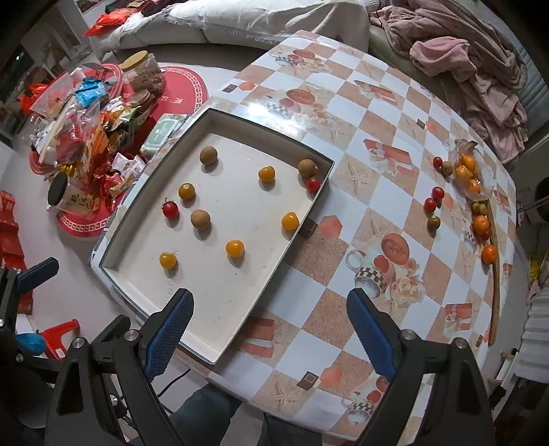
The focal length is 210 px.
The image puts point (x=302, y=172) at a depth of 10.7 inches.
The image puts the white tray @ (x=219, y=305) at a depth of 9.8 inches.
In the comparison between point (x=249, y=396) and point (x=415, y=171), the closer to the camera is point (x=249, y=396).
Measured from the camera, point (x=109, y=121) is 17.6 inches away.
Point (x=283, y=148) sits 11.3 inches from the camera.
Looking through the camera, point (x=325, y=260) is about 10.4 inches away.
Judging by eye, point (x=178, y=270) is 10.1 inches from the camera.
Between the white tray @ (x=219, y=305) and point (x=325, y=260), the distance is 5.7 inches.
